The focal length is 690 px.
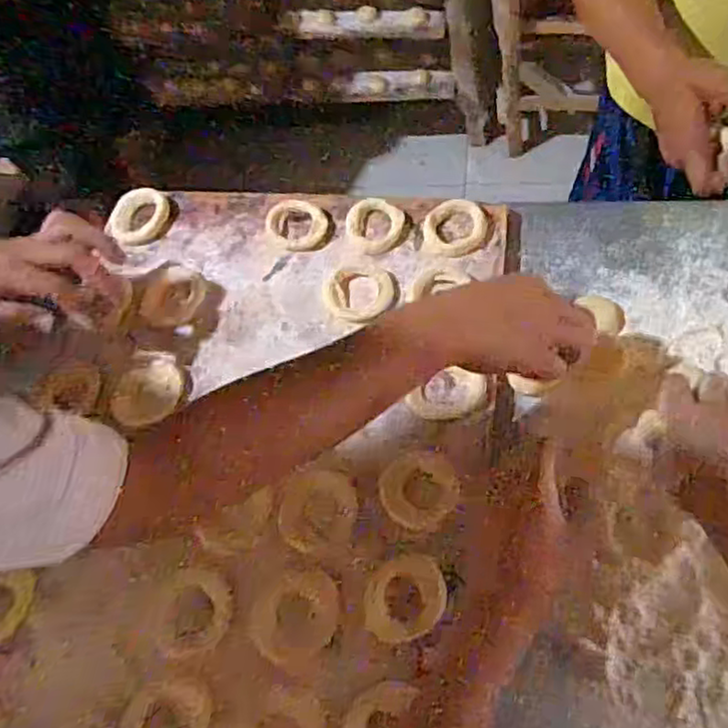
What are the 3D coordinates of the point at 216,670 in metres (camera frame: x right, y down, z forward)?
(-0.101, 0.224, 0.580)

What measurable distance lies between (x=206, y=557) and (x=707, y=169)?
51.8 cm

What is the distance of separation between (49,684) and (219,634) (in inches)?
5.06

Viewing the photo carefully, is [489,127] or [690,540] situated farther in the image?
[489,127]

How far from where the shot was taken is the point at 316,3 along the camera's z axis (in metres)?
1.60

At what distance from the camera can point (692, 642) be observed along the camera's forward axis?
1.714 feet

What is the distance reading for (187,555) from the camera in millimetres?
602

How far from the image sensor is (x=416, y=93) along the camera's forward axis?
1.80m

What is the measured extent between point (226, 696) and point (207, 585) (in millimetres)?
80

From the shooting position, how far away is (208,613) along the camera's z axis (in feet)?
1.95

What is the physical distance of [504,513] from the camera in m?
0.59

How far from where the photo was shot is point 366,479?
619 mm

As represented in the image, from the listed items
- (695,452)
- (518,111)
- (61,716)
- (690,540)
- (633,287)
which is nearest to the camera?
(695,452)

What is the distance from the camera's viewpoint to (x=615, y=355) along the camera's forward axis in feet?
2.06

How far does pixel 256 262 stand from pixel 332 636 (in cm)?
36.6

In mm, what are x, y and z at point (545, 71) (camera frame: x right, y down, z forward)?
(483, -783, 1707)

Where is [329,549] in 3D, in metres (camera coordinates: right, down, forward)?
(-0.020, 0.146, 0.599)

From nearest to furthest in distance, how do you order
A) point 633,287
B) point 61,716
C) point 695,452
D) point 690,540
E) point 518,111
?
point 695,452, point 690,540, point 61,716, point 633,287, point 518,111

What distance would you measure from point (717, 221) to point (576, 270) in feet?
0.53

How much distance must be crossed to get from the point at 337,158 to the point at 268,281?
48.52 inches

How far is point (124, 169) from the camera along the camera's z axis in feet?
5.23

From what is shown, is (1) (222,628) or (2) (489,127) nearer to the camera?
(1) (222,628)

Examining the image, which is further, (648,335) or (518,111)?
(518,111)
